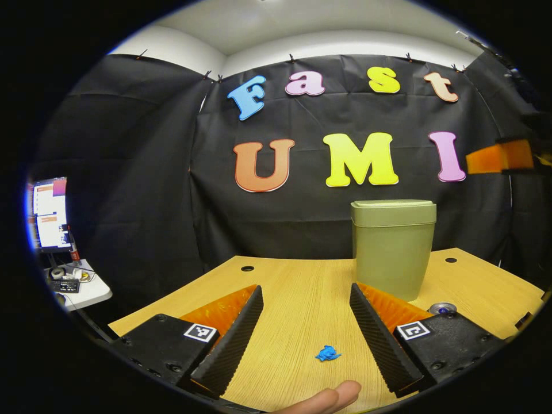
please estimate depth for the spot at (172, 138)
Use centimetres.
78.2 cm
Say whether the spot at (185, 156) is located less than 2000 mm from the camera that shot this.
Yes
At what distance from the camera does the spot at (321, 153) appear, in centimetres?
77.5 cm
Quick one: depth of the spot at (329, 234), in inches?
29.8 in
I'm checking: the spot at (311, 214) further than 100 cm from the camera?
No
